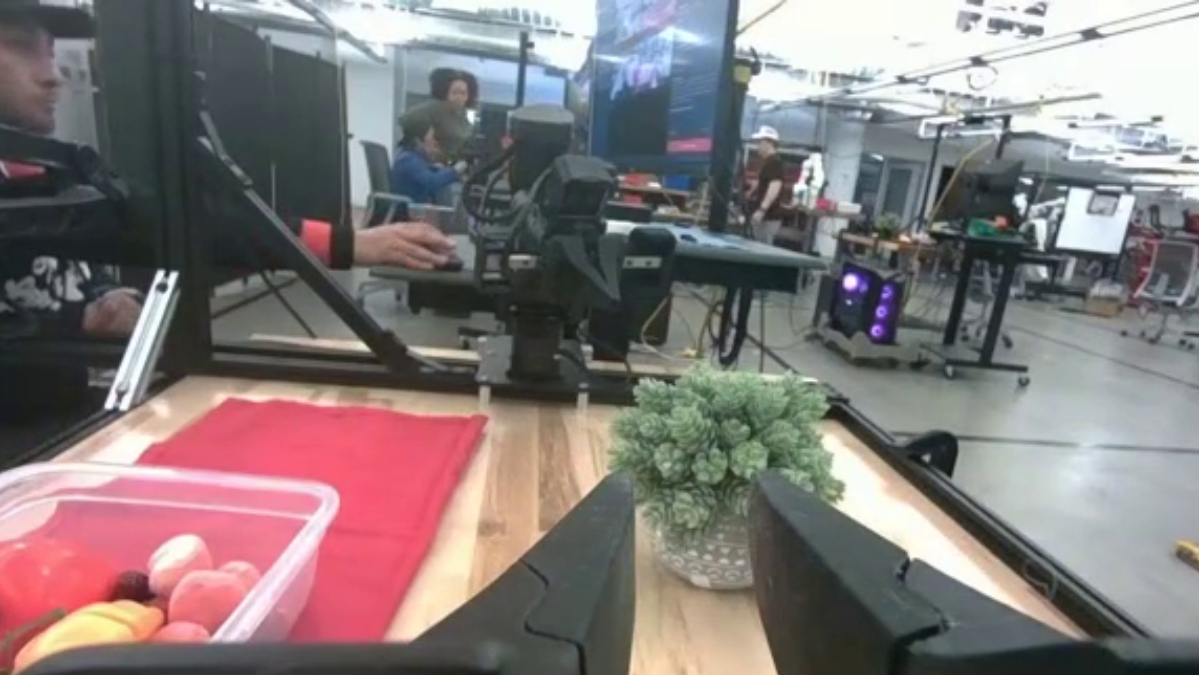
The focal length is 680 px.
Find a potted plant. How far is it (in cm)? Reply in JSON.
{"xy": [720, 426], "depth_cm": 39.7}
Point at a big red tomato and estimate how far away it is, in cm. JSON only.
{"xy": [26, 577], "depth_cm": 29.4}
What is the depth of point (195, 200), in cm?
66.0
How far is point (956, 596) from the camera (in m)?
0.065
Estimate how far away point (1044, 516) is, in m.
2.595
